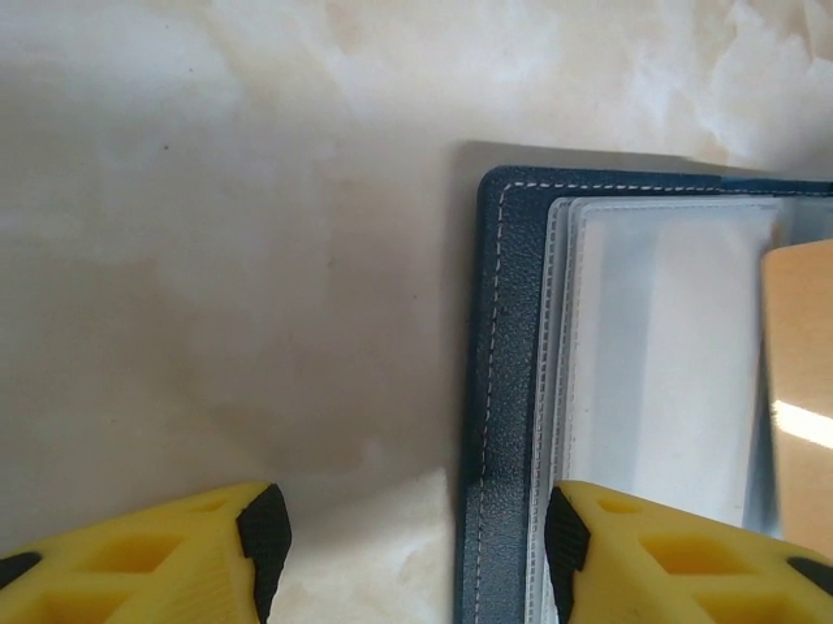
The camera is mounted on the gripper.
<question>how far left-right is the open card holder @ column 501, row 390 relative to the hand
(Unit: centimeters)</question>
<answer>1.8 centimeters right.</answer>
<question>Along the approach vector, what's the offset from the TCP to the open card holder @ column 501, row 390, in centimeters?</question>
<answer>Approx. 1.7 centimeters.</answer>
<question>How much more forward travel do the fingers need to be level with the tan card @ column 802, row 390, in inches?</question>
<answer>Approx. 1.4 inches.</answer>
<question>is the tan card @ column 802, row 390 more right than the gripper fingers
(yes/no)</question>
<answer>Yes.</answer>
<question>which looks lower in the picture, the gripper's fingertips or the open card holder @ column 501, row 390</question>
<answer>The gripper's fingertips.</answer>
